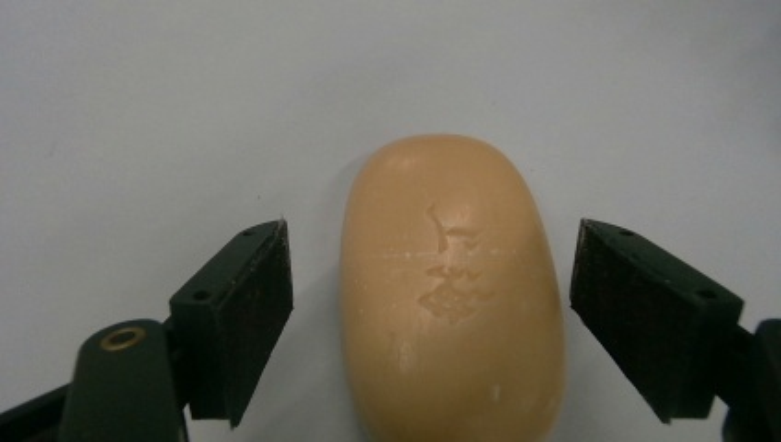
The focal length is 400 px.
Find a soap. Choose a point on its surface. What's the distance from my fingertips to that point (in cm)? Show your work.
Where the fingertips would meet: at (424, 247), depth ≈ 11.4 cm
Soap: at (454, 332), depth ≈ 9.4 cm
Ahead = object depth − fingertip depth = 9.4 − 11.4 = -2.0 cm
Right of the fingertips ≈ 0.5 cm
Down from the fingertips ≈ 1.9 cm
Distance = √(ahead² + right² + down²) = √((-2.0)² + 0.5² + 1.9²) = 2.8 cm
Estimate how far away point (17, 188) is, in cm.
13.8
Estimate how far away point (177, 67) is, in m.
0.160
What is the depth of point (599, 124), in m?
0.148
